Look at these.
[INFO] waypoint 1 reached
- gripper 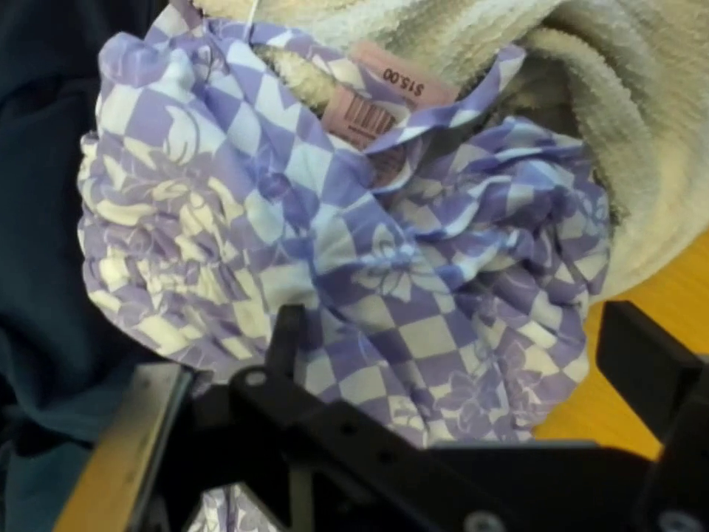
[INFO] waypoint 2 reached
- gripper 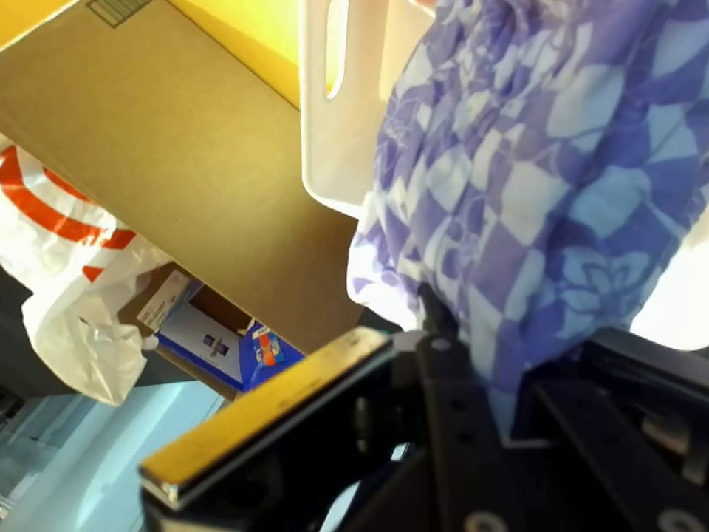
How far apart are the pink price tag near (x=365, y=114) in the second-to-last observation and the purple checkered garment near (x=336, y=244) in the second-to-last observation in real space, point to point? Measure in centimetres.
5.2
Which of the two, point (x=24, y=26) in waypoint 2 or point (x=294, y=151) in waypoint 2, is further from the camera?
point (x=24, y=26) in waypoint 2
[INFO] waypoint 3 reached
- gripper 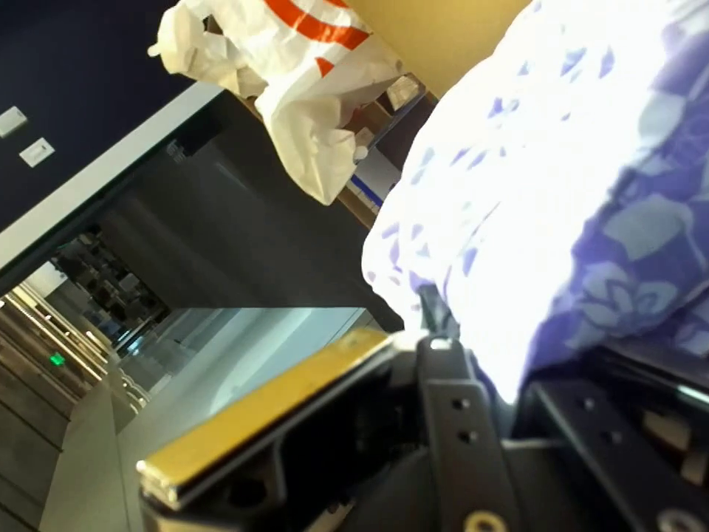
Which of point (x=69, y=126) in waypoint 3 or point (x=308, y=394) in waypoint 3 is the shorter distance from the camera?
point (x=308, y=394) in waypoint 3
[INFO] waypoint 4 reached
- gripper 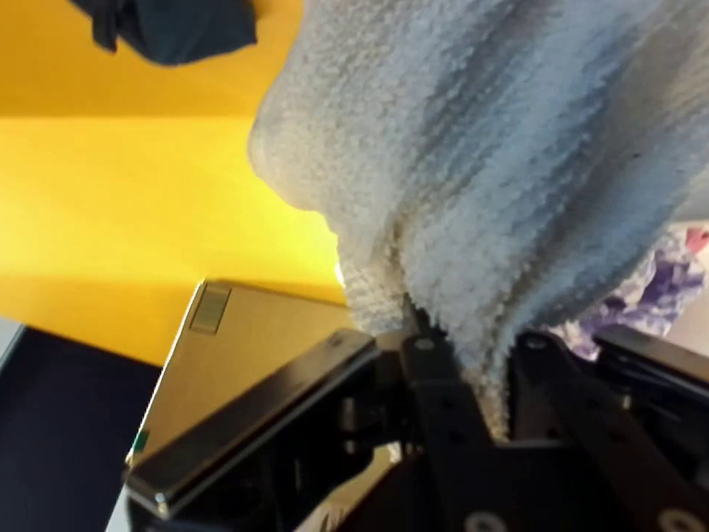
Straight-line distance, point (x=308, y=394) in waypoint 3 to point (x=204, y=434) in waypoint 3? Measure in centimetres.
2.1
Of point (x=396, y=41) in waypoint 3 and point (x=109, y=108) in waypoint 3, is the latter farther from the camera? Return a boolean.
True
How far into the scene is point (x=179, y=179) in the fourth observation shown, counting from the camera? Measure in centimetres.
59.1
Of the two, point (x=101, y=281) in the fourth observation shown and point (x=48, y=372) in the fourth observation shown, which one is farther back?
point (x=48, y=372) in the fourth observation shown
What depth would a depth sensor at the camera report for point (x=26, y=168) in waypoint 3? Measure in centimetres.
215.5
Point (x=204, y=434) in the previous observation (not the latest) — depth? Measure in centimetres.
9.7
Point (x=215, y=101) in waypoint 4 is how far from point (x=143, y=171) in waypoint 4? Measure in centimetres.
14.7
